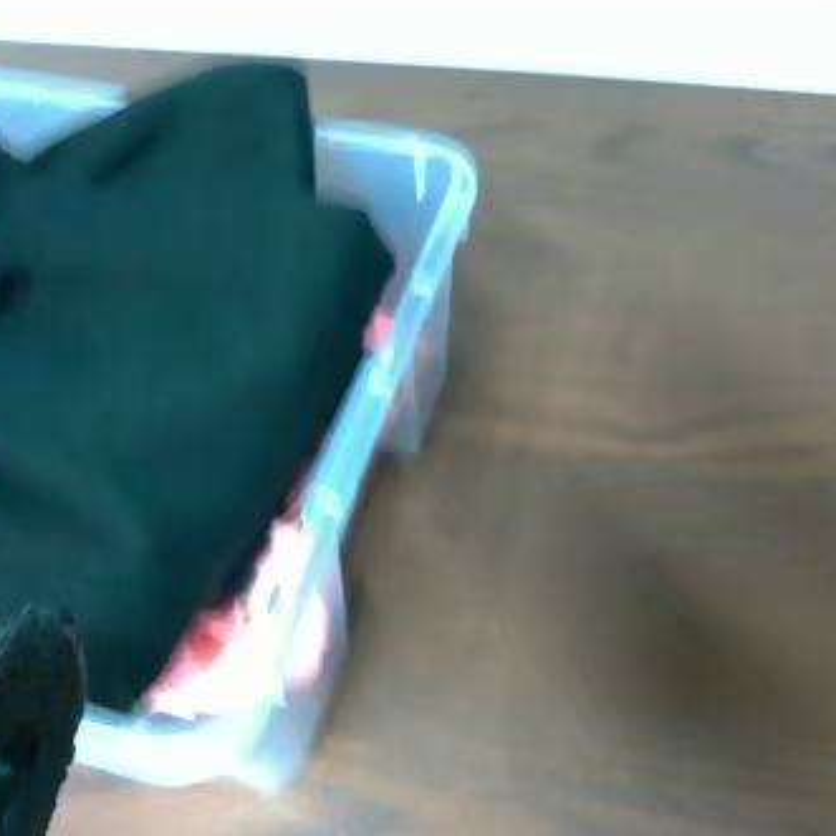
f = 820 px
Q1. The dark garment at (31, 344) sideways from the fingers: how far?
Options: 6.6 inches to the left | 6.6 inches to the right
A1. 6.6 inches to the left

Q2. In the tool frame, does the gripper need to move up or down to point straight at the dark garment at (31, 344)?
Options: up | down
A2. down

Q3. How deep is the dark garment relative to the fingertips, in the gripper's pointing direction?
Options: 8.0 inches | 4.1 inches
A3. 8.0 inches

